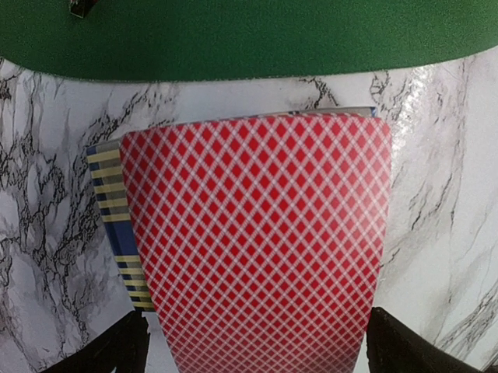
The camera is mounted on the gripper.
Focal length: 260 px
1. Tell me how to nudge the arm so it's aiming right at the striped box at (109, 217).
Left 48 millimetres, up 47 millimetres
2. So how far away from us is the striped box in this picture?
77 millimetres
